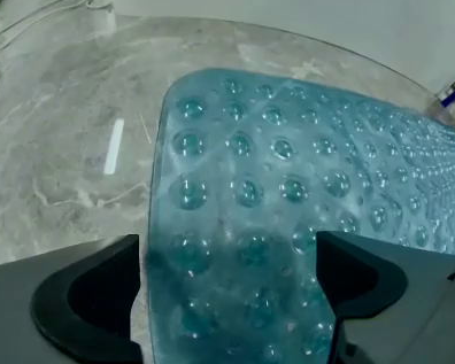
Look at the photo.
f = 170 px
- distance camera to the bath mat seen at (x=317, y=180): 15.4 centimetres.
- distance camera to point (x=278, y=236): 13.1 centimetres.
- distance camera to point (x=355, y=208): 15.0 centimetres.
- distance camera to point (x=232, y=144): 15.1 centimetres.
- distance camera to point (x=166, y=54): 18.8 centimetres.
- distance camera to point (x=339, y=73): 25.5 centimetres.
